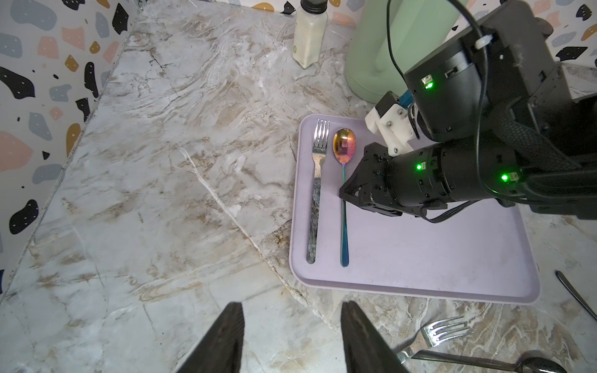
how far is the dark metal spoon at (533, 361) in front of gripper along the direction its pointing 8.7 cm
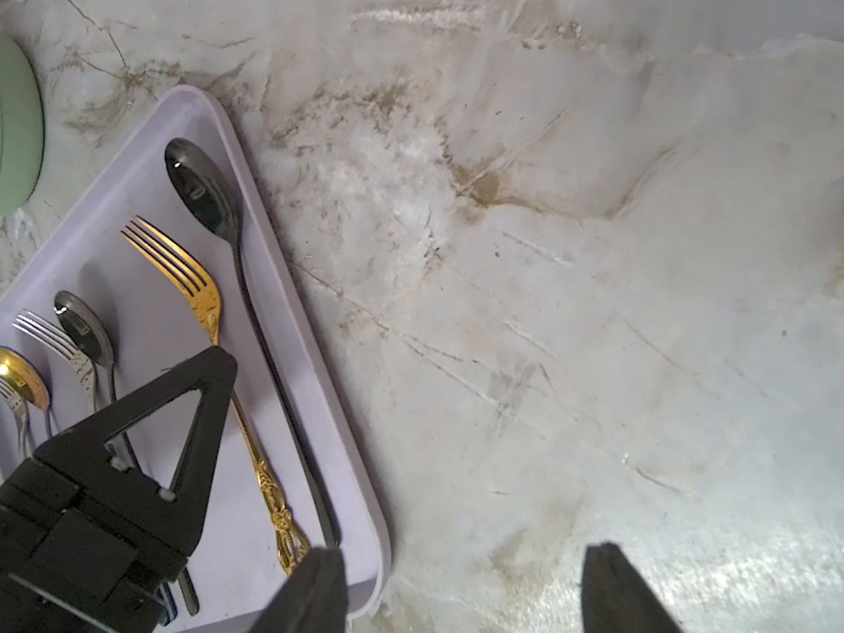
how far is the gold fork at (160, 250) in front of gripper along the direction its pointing 21.8 cm
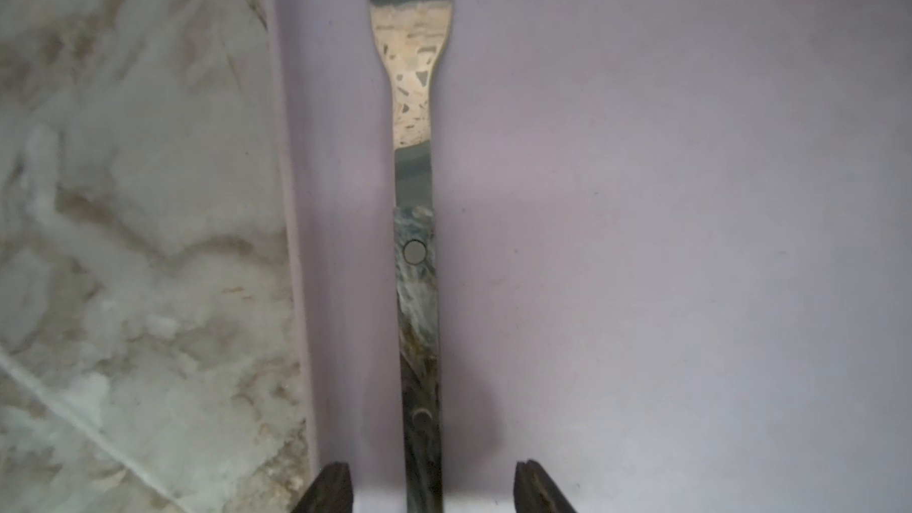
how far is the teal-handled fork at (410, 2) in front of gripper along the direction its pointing 5.4 cm
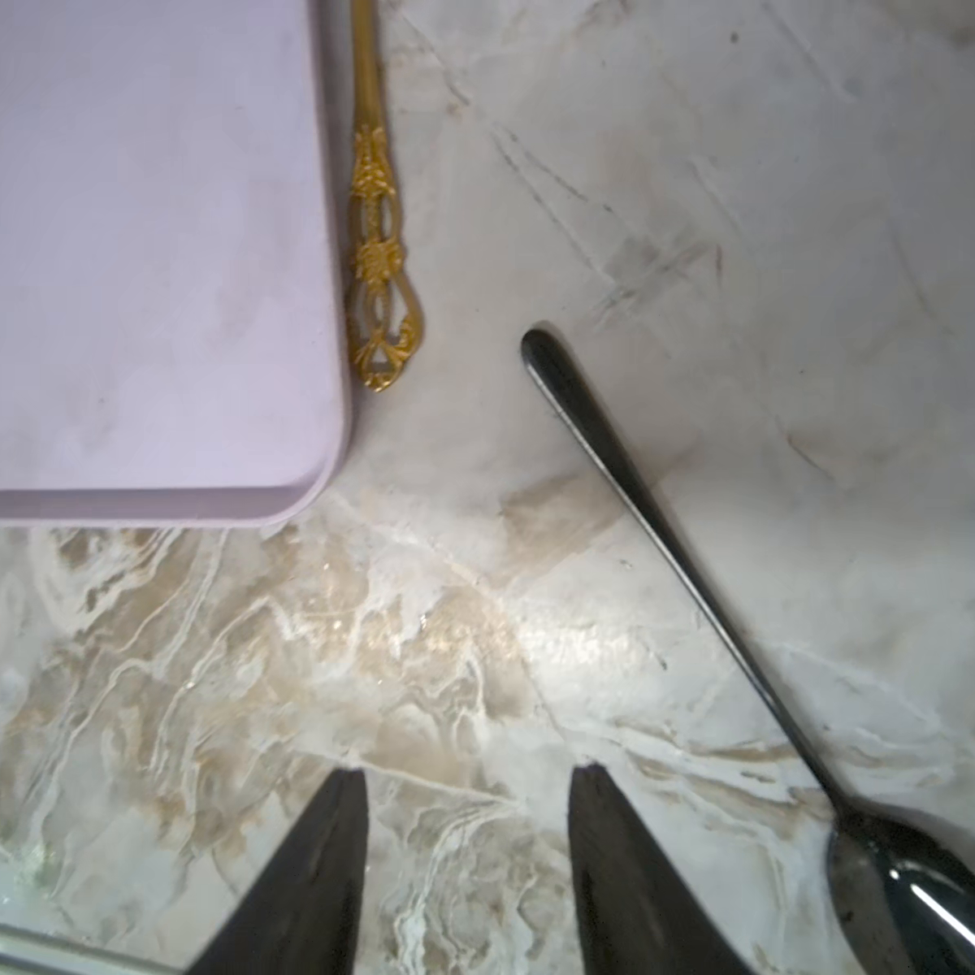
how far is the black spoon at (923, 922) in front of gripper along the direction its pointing 1.5 cm
